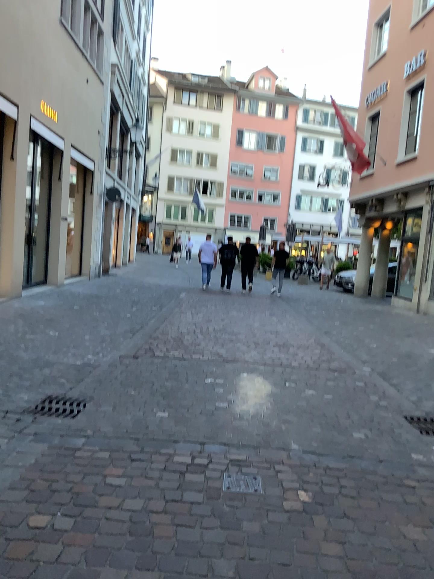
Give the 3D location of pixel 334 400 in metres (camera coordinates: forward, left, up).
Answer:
(4.33, -1.07, -1.06)

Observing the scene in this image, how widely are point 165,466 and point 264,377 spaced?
2.15 meters

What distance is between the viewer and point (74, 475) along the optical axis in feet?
8.64

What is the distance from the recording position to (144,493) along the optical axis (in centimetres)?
247

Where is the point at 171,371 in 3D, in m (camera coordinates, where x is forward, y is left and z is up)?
(4.86, 0.45, -0.89)

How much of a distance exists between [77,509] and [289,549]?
100 cm

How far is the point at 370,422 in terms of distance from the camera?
3.87 m

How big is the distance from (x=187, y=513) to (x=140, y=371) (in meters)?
2.62

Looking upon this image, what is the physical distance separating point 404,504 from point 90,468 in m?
1.73

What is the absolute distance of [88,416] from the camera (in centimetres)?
361

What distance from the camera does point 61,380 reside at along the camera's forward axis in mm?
4457

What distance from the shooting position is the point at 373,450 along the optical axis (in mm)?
3309

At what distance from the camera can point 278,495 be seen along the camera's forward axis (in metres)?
2.54

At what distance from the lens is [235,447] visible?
3.13 metres

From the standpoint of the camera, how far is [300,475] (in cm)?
281

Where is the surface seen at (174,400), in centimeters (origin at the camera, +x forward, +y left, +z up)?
(403, 35, -98)
